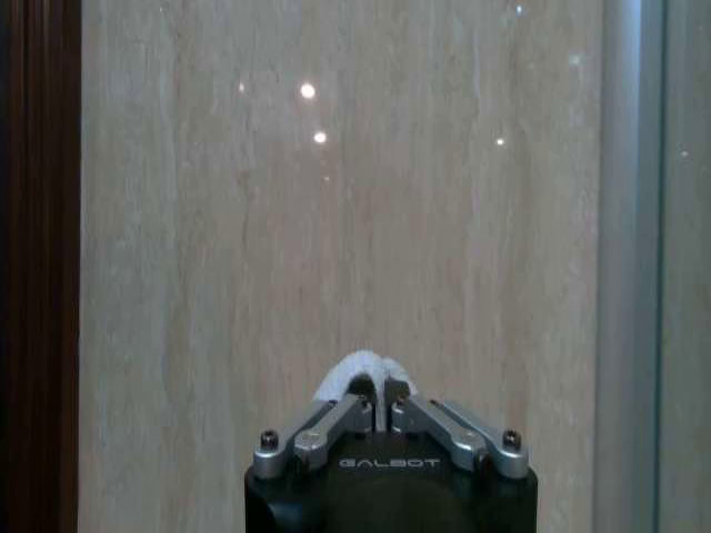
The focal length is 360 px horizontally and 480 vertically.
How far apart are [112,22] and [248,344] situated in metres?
0.230

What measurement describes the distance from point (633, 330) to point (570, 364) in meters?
0.051

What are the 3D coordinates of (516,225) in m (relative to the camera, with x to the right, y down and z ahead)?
(0.135, -0.030, 0.311)

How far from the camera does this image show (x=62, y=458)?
0.939 ft

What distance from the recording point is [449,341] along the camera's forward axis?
310 mm

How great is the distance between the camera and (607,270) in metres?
0.304

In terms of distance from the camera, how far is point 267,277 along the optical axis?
30.3cm

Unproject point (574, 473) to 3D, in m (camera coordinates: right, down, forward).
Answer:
(0.187, 0.130, 0.311)

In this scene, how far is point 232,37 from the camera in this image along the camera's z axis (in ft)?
0.991

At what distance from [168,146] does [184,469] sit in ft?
0.662

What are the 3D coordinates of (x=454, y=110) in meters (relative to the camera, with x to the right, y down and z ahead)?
(0.082, -0.105, 0.310)

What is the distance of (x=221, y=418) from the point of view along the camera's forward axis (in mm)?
301

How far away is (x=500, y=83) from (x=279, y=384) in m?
0.270

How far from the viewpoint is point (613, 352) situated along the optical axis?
0.297m

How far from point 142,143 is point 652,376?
433 millimetres

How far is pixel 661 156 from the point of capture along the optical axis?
0.284 metres

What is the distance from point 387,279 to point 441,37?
163mm

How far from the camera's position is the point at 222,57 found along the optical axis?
0.302 metres
